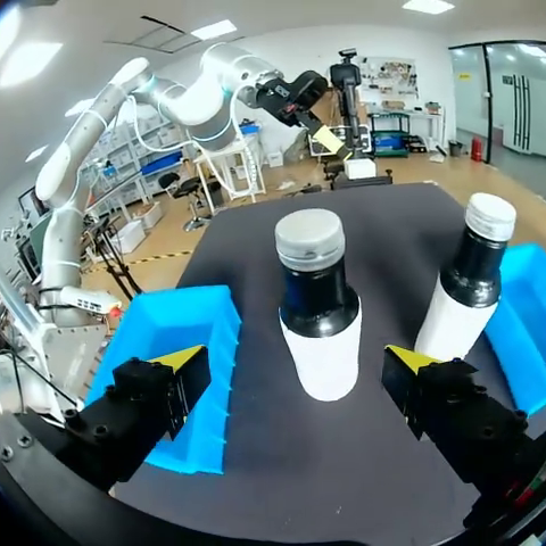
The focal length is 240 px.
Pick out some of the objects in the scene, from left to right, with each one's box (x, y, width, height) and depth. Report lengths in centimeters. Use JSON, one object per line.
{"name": "white storage shelf", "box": [80, 116, 100, 89], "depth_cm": 301.2}
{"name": "blue plastic bin", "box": [86, 286, 155, 188], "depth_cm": 32.9}
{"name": "white plastic bin", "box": [111, 220, 35, 35], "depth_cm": 218.8}
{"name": "white plastic bin", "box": [134, 201, 29, 29], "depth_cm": 254.9}
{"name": "blue plastic bin", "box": [141, 151, 41, 24], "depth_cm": 336.1}
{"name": "white plastic bin", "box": [143, 133, 20, 16], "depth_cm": 315.9}
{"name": "black office chair", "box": [158, 173, 54, 59], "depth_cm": 224.2}
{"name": "white plastic bin", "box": [158, 126, 24, 21], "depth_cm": 315.7}
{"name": "black and white bottle", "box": [275, 209, 87, 193], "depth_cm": 15.4}
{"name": "black and white bottle", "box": [415, 193, 101, 169], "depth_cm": 15.9}
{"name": "red fire extinguisher", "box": [471, 136, 11, 26], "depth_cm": 302.5}

